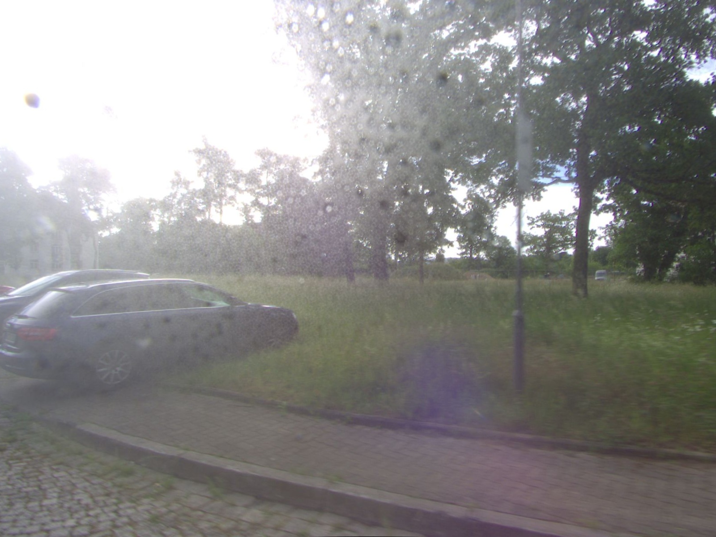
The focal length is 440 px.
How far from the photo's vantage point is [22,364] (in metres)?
5.39

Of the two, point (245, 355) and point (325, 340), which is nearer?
point (325, 340)

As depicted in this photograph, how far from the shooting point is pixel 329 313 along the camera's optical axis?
11.1m

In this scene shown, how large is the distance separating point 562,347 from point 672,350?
1189 mm

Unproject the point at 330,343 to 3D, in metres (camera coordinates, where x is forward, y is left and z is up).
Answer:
(6.40, 0.40, -1.05)

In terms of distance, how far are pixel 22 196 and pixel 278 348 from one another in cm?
6958

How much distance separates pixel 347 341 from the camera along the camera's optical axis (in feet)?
23.2

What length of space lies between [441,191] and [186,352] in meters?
25.2

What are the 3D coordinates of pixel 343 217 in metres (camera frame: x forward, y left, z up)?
(27.83, 0.91, 3.11)

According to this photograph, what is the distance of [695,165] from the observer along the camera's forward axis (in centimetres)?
1664

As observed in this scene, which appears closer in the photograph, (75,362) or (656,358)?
(656,358)

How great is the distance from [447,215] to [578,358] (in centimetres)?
2655

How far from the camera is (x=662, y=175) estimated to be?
760 inches

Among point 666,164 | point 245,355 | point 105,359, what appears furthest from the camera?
point 666,164

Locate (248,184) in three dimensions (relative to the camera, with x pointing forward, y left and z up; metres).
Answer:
(66.17, 16.34, 12.04)

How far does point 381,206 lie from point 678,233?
30.3 metres

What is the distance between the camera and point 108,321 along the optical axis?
593cm

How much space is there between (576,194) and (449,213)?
31.0 ft

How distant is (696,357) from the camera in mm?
4854

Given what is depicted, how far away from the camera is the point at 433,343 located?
605cm

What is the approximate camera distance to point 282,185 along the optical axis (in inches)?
2522

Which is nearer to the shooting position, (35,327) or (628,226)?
(35,327)

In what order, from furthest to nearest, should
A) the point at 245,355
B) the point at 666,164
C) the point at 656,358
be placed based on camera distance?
the point at 666,164
the point at 245,355
the point at 656,358
